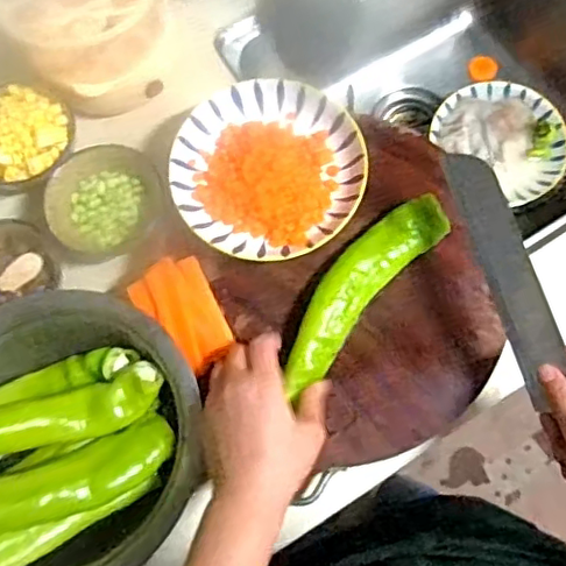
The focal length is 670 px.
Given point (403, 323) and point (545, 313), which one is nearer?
point (545, 313)

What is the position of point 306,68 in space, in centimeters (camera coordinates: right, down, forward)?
(3.0, -27.2, 82.1)

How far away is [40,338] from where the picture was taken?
63.2 cm

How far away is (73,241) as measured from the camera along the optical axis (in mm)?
641

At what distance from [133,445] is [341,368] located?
0.181 metres

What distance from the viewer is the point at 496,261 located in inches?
20.18

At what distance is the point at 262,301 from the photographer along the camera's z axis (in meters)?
0.603

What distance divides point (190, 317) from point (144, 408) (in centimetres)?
8.2

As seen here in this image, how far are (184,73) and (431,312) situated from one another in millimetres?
351

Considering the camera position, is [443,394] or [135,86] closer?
[443,394]

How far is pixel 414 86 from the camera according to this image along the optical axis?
34.29 inches

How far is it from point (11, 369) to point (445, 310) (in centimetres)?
39.2

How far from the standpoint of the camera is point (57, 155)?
637 millimetres

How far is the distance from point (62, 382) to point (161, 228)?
17.0 cm

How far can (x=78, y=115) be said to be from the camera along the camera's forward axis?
65.3 centimetres

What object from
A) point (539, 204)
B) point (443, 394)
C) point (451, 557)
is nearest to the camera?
point (451, 557)

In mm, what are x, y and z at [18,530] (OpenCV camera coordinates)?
(-195, 180, 520)

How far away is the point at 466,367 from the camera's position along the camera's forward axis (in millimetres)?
576

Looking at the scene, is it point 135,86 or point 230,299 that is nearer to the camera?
point 230,299

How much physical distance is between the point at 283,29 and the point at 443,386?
464mm

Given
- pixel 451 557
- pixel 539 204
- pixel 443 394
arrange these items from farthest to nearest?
1. pixel 539 204
2. pixel 443 394
3. pixel 451 557

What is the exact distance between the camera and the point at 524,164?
2.747 feet

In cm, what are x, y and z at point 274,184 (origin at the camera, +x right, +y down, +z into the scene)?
(-0.8, -8.9, 59.1)
